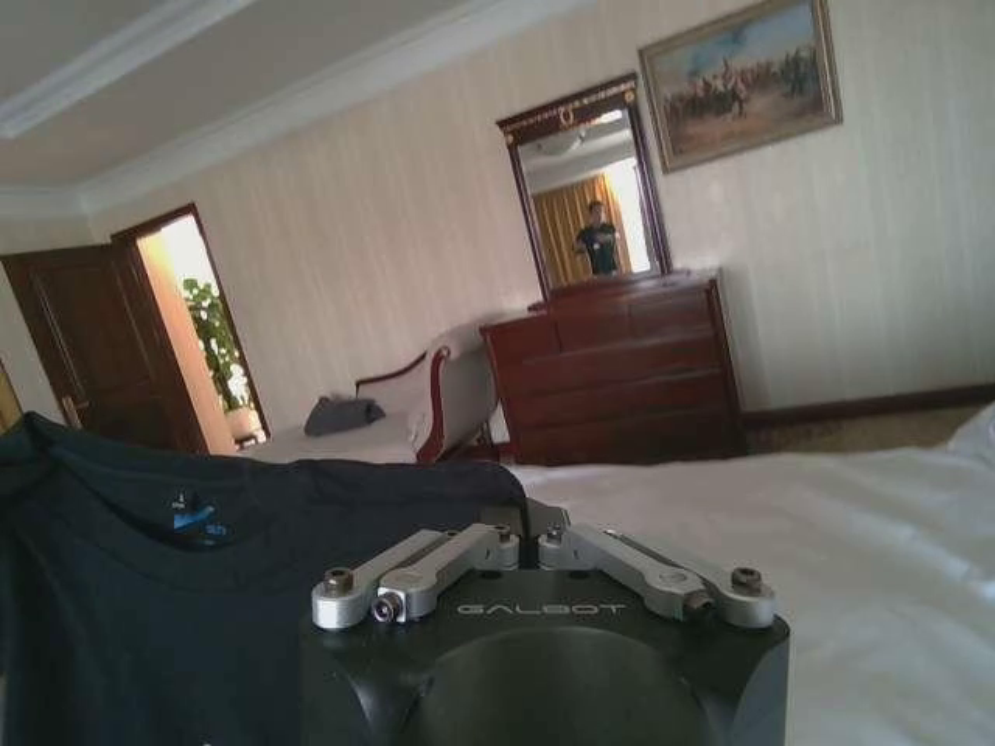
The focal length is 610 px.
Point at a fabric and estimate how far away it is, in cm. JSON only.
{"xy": [333, 415], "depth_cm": 381.1}
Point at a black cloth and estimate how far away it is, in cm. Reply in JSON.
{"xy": [599, 241], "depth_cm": 321.4}
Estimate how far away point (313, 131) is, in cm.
372.0
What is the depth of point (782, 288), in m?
2.977
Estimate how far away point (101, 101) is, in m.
3.158
